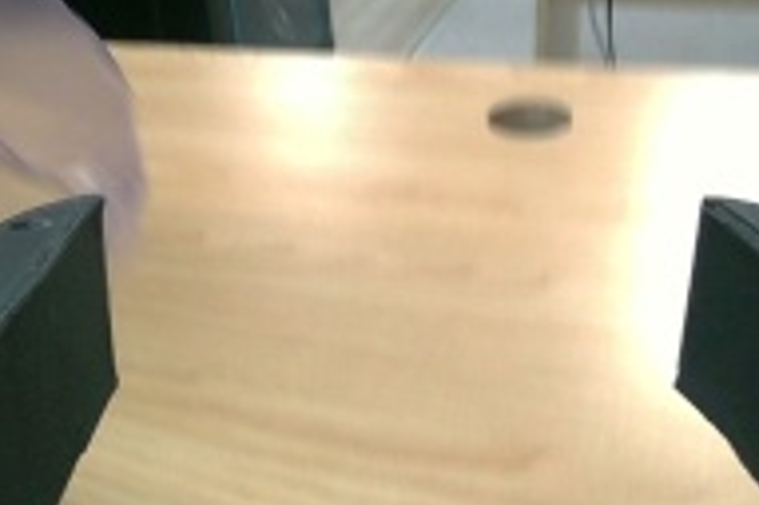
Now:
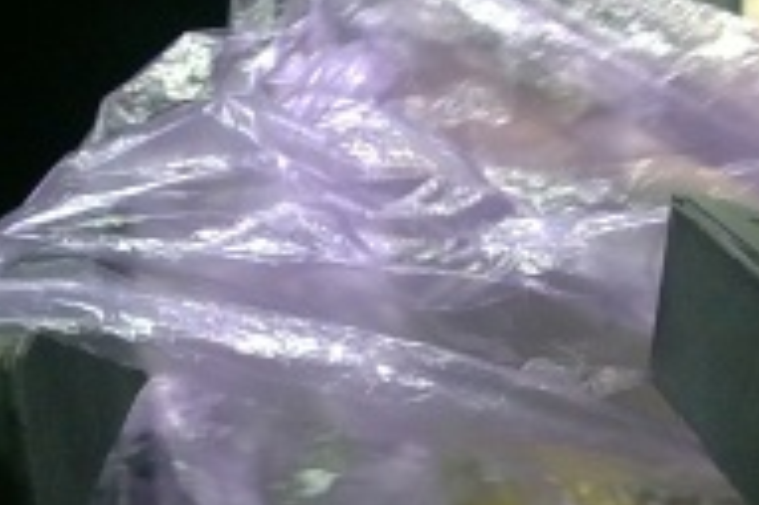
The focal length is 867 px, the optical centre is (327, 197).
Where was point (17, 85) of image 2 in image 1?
out of view
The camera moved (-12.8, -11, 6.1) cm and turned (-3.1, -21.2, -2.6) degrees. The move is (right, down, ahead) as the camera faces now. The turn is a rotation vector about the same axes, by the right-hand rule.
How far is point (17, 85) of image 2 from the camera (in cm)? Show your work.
In image 1: out of view, so can't triangulate
Estimated depth ≈ 118.6 cm
